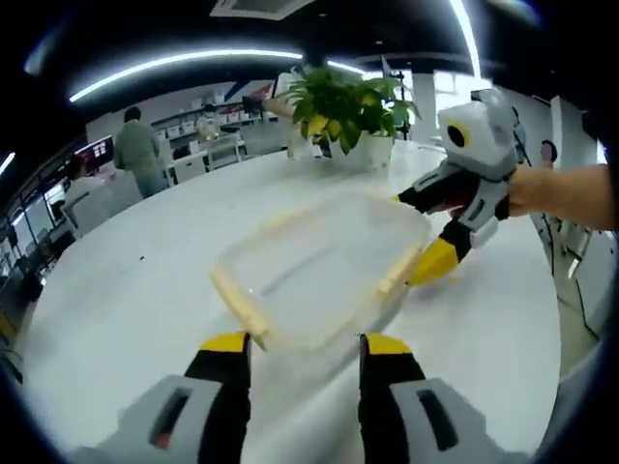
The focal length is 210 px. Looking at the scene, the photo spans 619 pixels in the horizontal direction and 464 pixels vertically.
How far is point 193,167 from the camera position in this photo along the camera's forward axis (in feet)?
7.80

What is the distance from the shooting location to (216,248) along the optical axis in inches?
11.30

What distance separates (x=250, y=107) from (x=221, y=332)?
15.268ft

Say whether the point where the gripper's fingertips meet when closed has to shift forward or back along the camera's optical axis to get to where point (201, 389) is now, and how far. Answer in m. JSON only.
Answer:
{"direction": "back", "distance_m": 0.082}

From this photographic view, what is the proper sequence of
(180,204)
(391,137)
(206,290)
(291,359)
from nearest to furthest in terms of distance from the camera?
1. (291,359)
2. (206,290)
3. (391,137)
4. (180,204)

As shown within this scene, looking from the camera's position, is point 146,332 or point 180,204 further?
point 180,204

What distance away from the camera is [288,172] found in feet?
2.05

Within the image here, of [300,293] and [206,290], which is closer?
[300,293]

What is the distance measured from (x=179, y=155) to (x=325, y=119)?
537.3cm

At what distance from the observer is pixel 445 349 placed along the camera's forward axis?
0.12 meters

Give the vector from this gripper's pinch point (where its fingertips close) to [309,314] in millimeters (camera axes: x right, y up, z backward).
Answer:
(5, -14, -42)

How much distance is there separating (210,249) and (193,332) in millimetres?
148

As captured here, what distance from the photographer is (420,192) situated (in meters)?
0.20

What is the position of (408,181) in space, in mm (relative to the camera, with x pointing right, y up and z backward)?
(270, 154, -476)

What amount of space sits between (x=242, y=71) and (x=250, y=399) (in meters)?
6.50

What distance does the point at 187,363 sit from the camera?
133mm

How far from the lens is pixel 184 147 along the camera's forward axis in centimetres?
422.4

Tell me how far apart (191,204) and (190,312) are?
0.39 m

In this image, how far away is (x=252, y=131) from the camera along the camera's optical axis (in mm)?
2173

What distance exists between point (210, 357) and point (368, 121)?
0.57 meters

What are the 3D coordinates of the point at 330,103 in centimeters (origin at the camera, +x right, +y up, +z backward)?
(6.0, 33.7, -42.5)

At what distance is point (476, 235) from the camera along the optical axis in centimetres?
12.0

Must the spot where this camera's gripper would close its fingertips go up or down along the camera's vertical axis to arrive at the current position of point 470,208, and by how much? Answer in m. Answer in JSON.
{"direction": "up", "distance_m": 0.077}

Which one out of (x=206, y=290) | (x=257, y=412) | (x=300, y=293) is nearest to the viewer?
(x=257, y=412)

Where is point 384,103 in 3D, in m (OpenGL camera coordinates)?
(0.200, 0.346, -0.409)

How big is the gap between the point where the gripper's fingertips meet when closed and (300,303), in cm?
5.6
